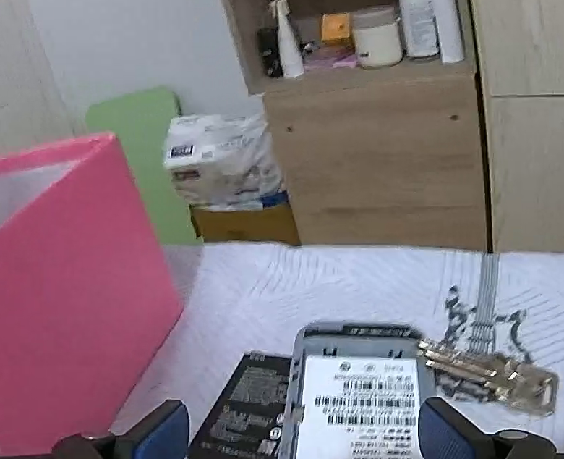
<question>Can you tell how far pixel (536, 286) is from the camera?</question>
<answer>241 millimeters</answer>
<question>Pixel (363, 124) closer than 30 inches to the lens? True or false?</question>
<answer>False</answer>
